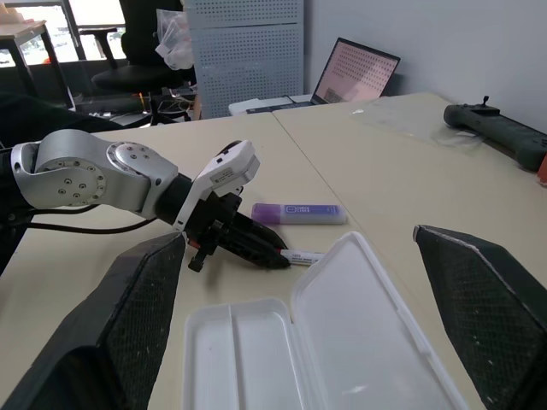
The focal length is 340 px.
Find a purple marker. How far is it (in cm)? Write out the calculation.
Pixel: (268, 213)
Opposite edges: (252, 213), (346, 215)
Apparent span = sqrt((346 - 252)**2 + (215 - 213)**2) = 94 px
Real span ~ 11.4 cm
Distance from the camera = focal length * real span / apparent span = 340 * 11.4 / 94 = 41.2 cm
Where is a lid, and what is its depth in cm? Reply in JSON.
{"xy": [369, 358], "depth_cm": 20.7}
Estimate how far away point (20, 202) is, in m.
0.298
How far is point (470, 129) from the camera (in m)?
0.630
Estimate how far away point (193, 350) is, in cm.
27.5
